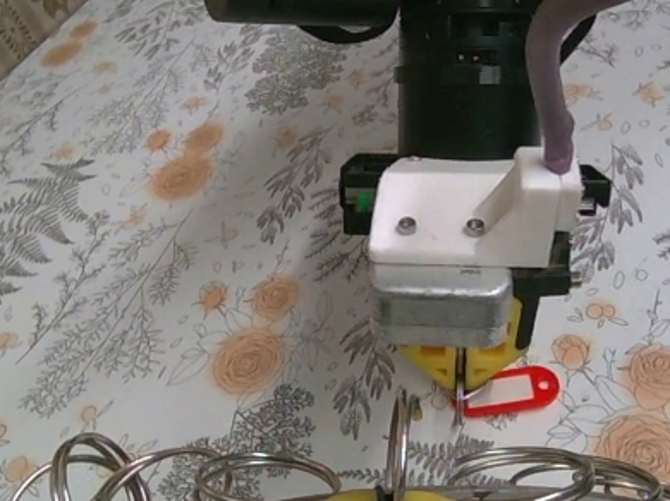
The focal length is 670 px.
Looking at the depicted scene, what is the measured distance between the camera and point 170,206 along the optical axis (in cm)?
45.4

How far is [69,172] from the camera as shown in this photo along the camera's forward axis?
1.684 ft

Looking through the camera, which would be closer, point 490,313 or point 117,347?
point 490,313

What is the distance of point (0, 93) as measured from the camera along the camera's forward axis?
24.75 inches

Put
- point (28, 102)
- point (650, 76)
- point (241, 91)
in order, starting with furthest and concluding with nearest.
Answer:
point (28, 102), point (241, 91), point (650, 76)

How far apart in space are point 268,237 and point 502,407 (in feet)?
0.598

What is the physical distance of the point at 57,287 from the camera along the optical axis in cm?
42.9

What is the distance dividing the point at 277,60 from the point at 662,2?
0.948ft

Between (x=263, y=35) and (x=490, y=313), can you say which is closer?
(x=490, y=313)

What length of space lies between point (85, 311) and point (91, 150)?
0.168 m

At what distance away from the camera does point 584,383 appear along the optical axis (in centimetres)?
29.2

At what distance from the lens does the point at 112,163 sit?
506mm

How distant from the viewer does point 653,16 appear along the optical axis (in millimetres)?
459

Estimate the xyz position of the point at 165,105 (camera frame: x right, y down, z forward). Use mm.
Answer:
(-133, -114, 541)

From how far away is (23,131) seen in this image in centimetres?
57.2

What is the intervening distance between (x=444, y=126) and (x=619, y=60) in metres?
0.258

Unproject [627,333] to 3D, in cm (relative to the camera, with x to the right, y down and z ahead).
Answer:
(13.7, 3.9, 30.3)

